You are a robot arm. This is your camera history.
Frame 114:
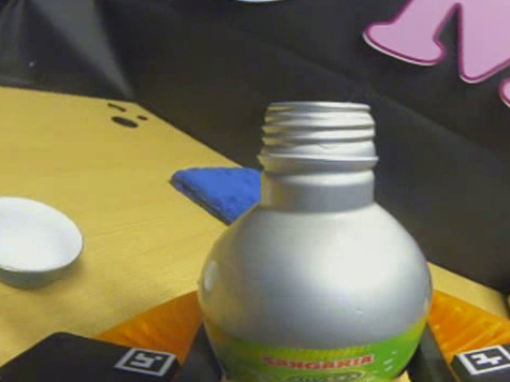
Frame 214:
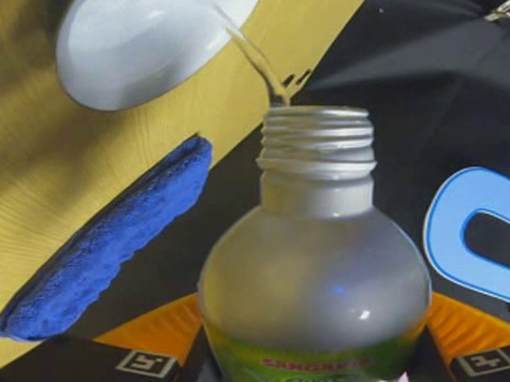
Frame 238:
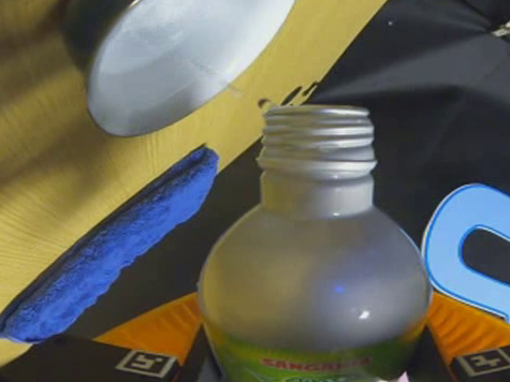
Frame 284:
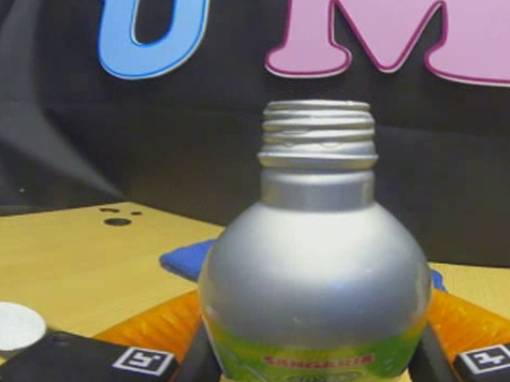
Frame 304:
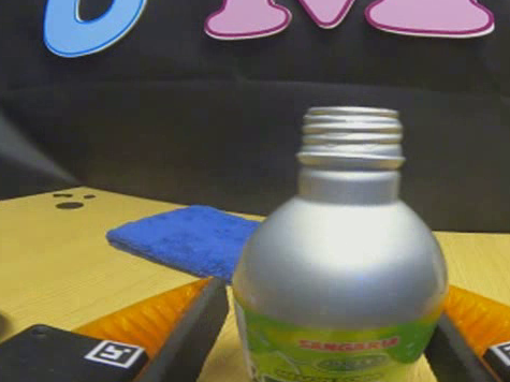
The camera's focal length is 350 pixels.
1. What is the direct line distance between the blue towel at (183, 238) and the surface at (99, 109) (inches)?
13.0
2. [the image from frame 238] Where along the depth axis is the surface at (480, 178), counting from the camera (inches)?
20.1
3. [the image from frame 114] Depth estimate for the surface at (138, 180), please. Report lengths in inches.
15.8
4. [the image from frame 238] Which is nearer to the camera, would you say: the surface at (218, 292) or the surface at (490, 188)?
surface at (218, 292)
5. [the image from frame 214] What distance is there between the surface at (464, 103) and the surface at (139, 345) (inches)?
24.2
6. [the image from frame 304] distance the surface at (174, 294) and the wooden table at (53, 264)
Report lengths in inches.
11.5
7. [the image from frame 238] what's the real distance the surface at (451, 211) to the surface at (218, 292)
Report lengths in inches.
20.8
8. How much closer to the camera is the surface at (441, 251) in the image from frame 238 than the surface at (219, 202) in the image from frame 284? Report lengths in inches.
4.2
